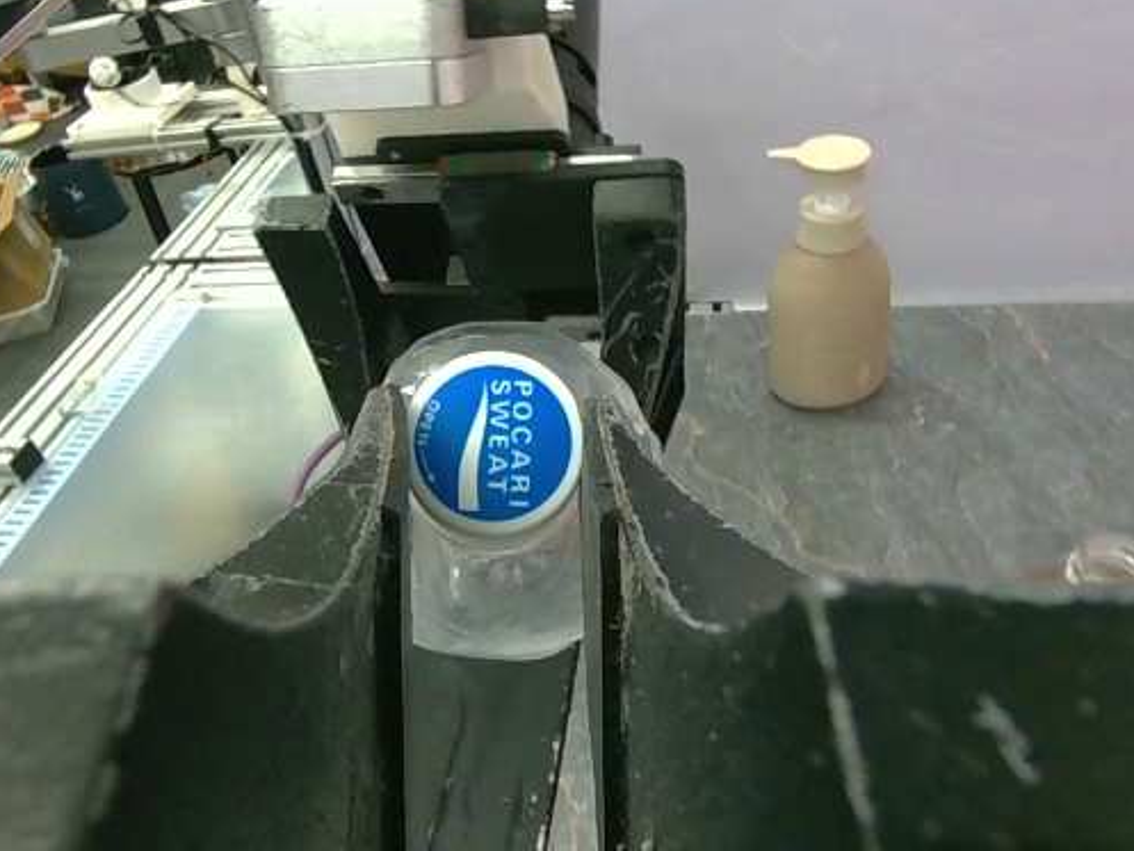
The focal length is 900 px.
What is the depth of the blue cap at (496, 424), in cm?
14.3
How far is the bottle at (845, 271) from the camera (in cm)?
61.6
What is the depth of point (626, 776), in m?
0.085
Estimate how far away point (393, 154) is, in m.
0.231
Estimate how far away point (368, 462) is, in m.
0.111
